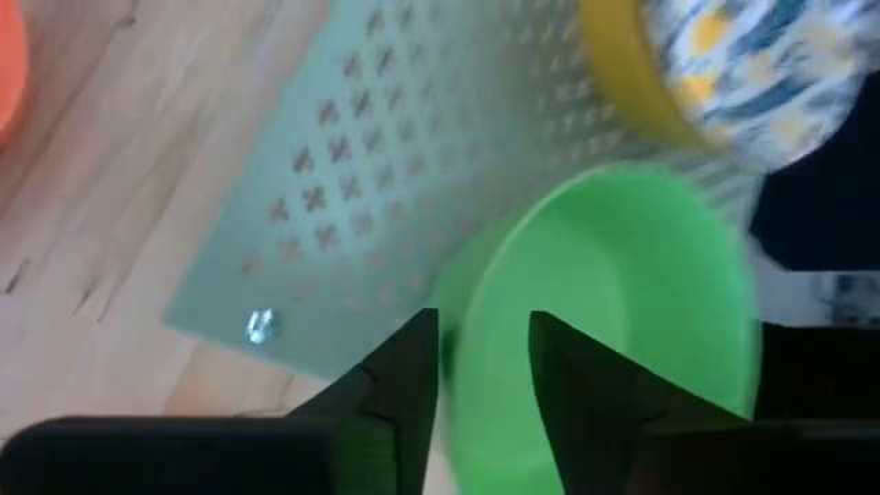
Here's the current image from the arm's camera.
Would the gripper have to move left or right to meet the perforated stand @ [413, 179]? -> Left.
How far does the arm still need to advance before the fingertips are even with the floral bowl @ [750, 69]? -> Roughly 5.0 cm.
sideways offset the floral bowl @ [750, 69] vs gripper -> 8.1 cm right.
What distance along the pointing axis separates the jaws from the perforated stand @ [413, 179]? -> Roughly 4.3 cm.
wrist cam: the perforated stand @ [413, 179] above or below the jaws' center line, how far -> 2.8 cm up.
